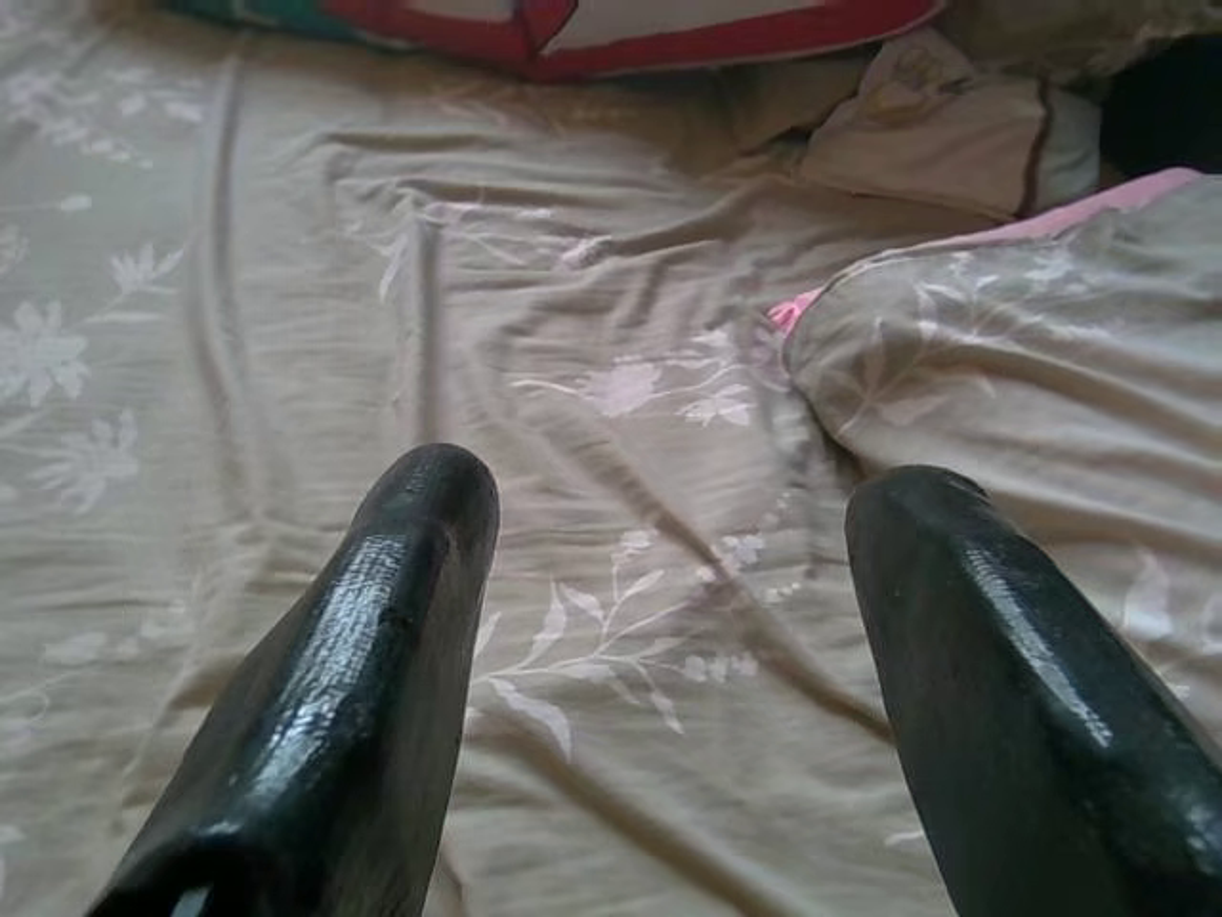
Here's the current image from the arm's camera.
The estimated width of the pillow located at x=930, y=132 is 144 millimetres.
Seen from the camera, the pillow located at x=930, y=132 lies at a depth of 745 millimetres.
